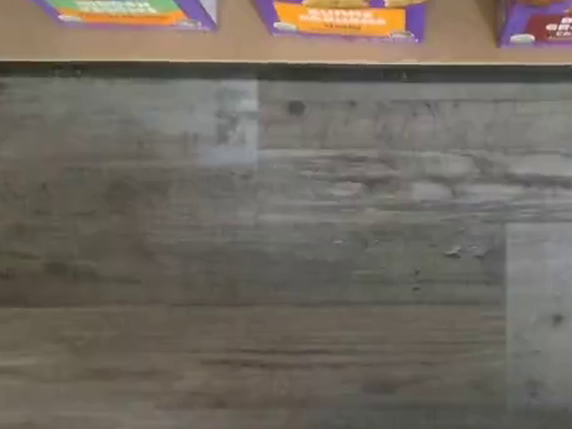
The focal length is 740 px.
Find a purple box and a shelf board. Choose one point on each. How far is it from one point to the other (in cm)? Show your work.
Purple box: pixel (184, 10), depth: about 62.3 cm
Shelf board: pixel (462, 37), depth: about 67.6 cm
Difference in the image plane: about 23.6 cm
Depth difference = 67.6 - 62.3 = 5.3 cm
Total distance = sqrt(difference in the image plane^2 + depth difference^2) = sqrt(23.6^2 + 5.3^2) = 24.2 cm
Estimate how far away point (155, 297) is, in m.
0.746
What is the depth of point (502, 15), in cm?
64.2
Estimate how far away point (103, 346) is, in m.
0.747
